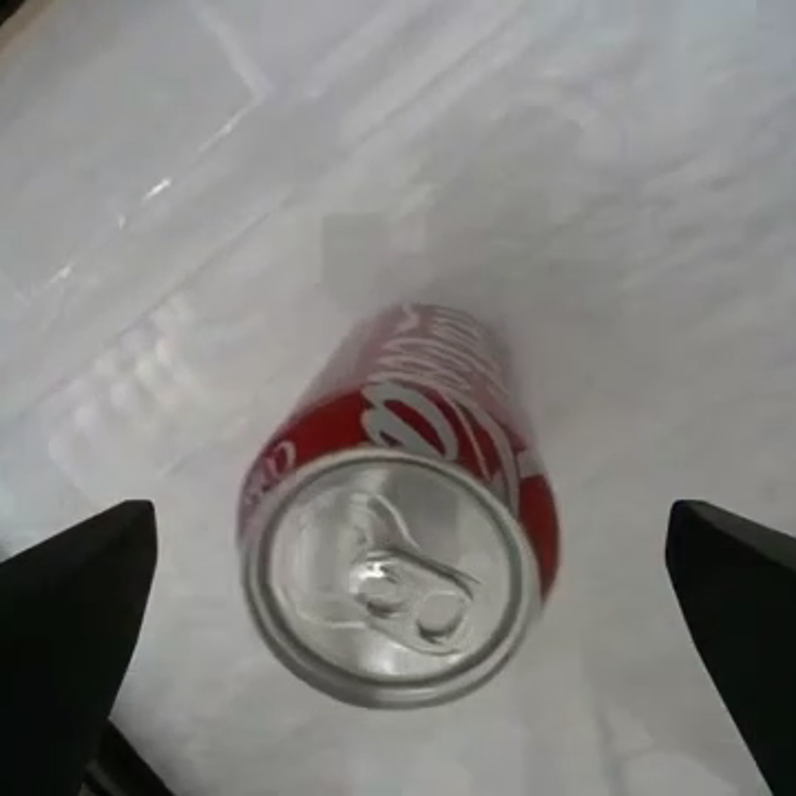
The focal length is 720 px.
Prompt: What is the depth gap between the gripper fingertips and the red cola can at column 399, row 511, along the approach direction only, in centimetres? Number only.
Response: 1.2

